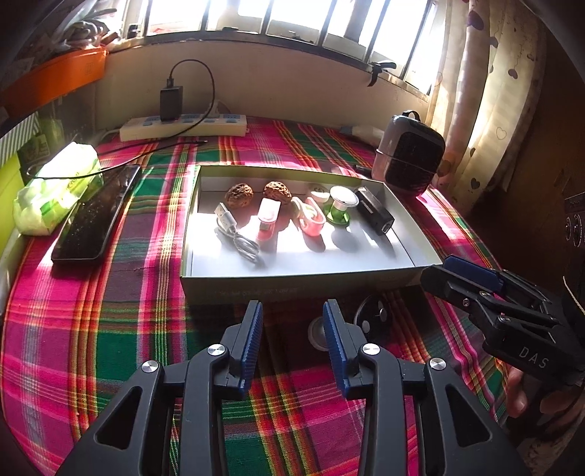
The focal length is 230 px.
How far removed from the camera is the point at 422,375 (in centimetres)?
6.4

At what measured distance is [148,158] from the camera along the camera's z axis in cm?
27.2

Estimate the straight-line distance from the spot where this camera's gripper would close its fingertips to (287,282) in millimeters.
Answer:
24

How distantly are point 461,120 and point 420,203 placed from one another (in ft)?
0.898

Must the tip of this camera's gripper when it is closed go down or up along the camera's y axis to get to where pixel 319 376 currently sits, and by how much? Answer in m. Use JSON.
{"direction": "down", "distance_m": 0.055}

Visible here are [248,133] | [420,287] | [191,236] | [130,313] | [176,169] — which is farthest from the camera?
[248,133]

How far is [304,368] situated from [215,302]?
3.08 inches

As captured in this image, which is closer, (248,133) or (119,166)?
(119,166)

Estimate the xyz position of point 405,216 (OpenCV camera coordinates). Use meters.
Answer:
(0.140, -0.040, 0.252)

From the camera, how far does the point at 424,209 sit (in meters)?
0.355

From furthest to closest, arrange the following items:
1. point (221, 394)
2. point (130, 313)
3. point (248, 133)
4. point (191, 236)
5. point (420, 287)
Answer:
point (248, 133), point (420, 287), point (191, 236), point (130, 313), point (221, 394)

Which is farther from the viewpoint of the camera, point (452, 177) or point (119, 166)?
point (452, 177)

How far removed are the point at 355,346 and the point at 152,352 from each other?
131 millimetres

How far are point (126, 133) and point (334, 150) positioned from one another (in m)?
0.423

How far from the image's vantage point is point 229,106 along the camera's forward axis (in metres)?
0.442

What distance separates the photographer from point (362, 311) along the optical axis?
0.513 ft

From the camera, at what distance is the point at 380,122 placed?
1.831 ft

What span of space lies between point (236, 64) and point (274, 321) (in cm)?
52.2

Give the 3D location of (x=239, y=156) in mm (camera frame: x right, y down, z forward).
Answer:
(-81, -141, 316)

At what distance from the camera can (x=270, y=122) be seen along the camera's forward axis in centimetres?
46.8

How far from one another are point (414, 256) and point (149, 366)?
0.873 ft

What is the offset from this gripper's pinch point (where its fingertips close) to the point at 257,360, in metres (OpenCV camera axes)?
(-0.023, 0.041, 0.008)

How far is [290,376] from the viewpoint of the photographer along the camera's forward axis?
5.33 inches

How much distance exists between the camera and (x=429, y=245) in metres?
0.217

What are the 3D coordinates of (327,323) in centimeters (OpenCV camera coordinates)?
(1.7, 3.6, 10.4)

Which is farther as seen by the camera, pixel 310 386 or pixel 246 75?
pixel 246 75

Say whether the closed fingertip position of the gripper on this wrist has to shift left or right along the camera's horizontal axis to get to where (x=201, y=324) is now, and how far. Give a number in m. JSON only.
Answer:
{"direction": "left", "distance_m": 0.065}
